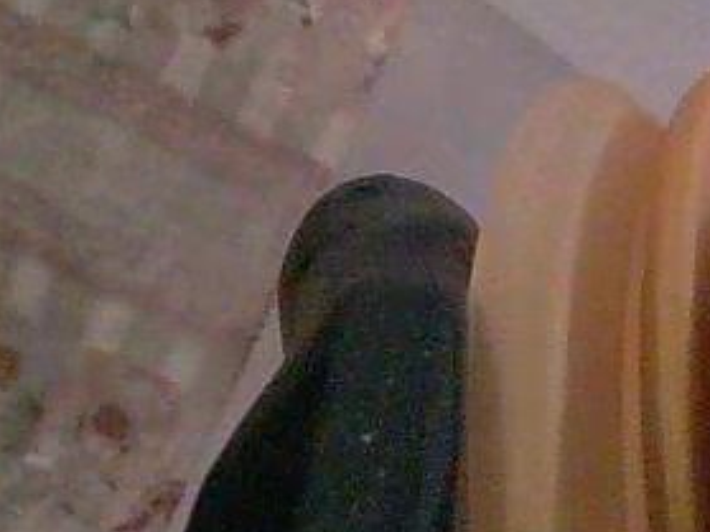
the orange round disc near column 609, row 418 camera range ... 68 millimetres
pixel column 151, row 250 distance from lens ... 668 millimetres
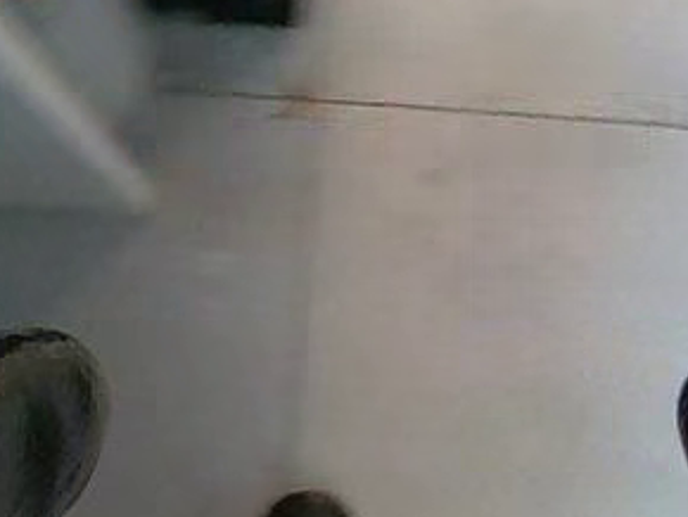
pixel column 387, row 86 camera range ... 650 millimetres
the floor near column 618, row 259 distance from lens ... 634 millimetres
